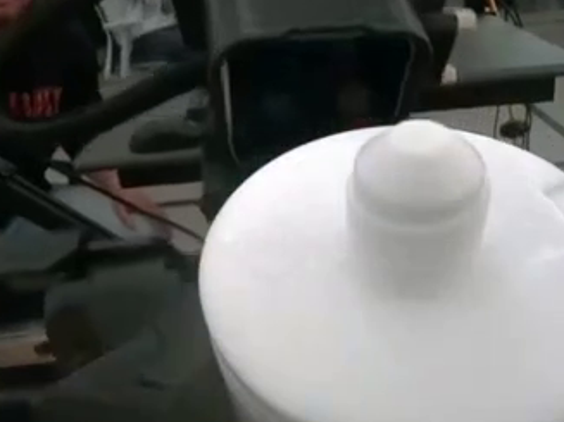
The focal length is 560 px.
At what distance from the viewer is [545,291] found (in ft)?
0.207

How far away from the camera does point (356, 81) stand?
5.45 inches

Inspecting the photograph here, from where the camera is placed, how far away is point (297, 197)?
0.253 ft

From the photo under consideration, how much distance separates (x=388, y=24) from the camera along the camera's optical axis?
4.87 inches

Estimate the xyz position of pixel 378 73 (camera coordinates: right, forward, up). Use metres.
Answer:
(0.024, 0.137, 0.034)

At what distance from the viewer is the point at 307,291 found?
0.067m

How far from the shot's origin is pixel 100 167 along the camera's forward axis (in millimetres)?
865

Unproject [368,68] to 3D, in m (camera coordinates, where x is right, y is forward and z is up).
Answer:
(0.021, 0.135, 0.035)

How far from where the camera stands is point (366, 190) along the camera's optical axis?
0.063m

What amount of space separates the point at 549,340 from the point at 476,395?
11mm

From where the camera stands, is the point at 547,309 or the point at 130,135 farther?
the point at 130,135

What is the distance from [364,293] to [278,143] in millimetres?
93

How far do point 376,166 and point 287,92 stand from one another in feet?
0.266

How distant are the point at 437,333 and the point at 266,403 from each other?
20mm

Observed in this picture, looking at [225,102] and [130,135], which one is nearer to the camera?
[225,102]

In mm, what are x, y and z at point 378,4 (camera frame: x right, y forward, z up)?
(23, 126, 48)

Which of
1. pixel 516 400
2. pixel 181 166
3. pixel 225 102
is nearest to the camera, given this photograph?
pixel 516 400

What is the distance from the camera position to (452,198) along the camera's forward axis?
60mm

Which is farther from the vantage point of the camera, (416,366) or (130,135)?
(130,135)

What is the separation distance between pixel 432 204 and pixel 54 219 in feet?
1.534

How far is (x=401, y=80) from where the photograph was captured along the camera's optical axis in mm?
139

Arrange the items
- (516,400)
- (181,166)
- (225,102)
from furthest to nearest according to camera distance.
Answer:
(181,166) > (225,102) > (516,400)

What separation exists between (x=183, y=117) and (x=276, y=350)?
864mm
